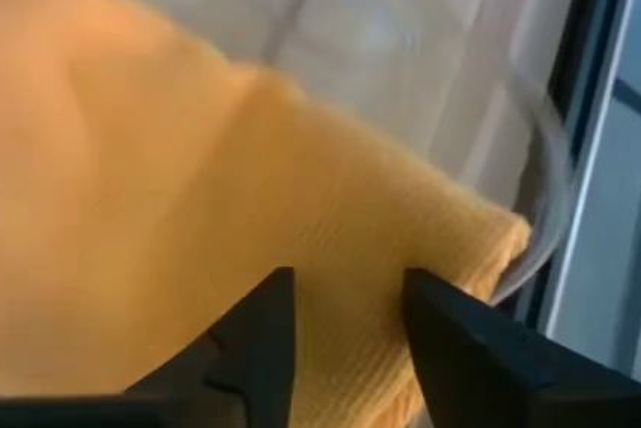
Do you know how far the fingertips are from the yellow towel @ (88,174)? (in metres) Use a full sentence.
The yellow towel @ (88,174) is located 0.076 metres from the end effector's fingertips.

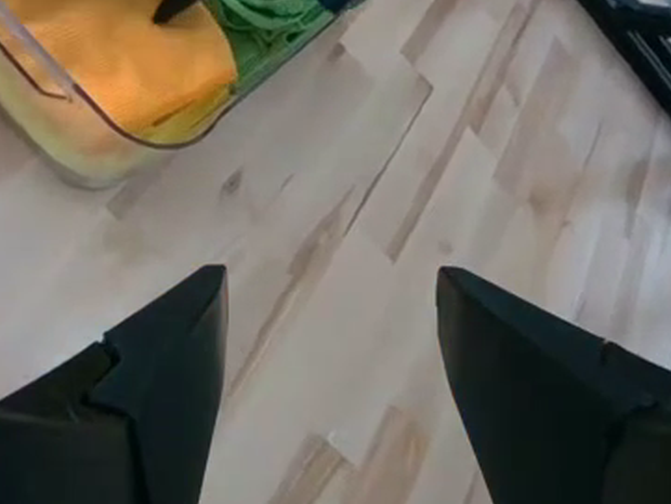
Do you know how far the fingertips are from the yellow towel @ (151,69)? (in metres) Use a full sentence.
The yellow towel @ (151,69) is located 0.217 metres from the end effector's fingertips.

